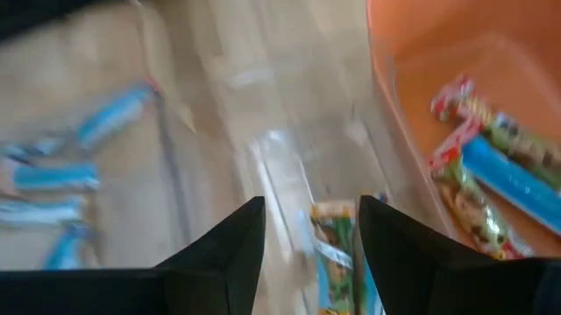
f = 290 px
Out of the surface at x=318, y=64 and the surface at x=293, y=294, closest to the camera is the surface at x=293, y=294.
The camera sees the surface at x=308, y=160 at a depth of 300mm.
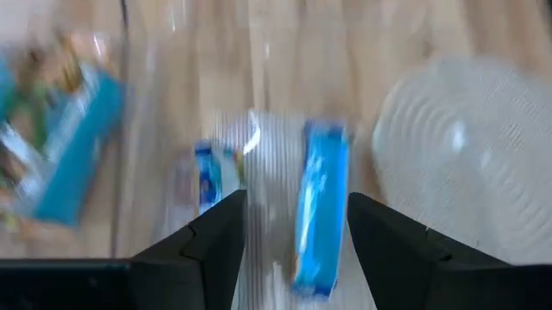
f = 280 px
The camera sees the surface at x=438, y=39 at a depth of 299mm.
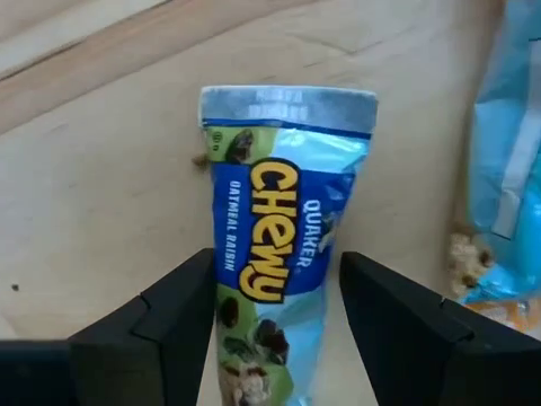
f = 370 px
The camera sees the surface at x=54, y=234 at a depth of 108mm.
